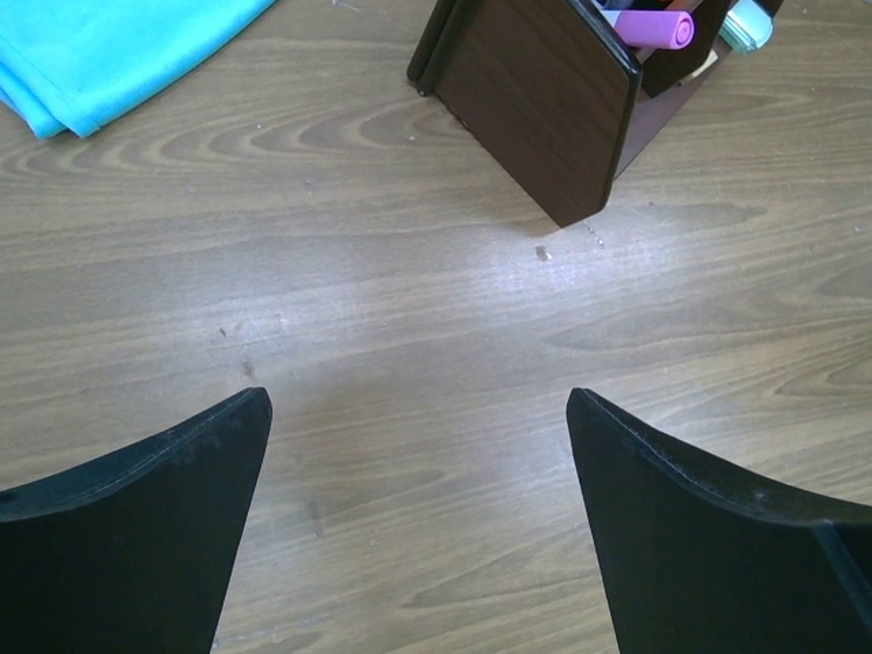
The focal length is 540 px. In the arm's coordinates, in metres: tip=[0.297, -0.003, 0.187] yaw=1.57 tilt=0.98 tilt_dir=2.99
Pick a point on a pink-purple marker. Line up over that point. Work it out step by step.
Pink-purple marker: pixel (654, 27)
Spot straight below the gripper: (369, 391)
Offset right in the picture ≈ 0.094 m
Offset up in the picture ≈ 0.138 m
Picture right, in the arm's axes = (cos(yaw), sin(yaw)) = (cos(1.57), sin(1.57)) = (0.001, 1.000)
Picture up, in the arm's axes = (-sin(yaw), cos(yaw)) = (-1.000, 0.001)
Move = offset right × picture right + offset up × picture up = 0.094 × (0.001, 1.000) + 0.138 × (-1.000, 0.001) = (-0.138, 0.094) m
New position = tip + move = (0.297, -0.003) + (-0.138, 0.094) = (0.159, 0.091) m
Distance to move = √((-0.138)² + 0.094²) = 0.167 m
Lined up already (within 0.02 m)? 0.167 ≥ 0.02, so no
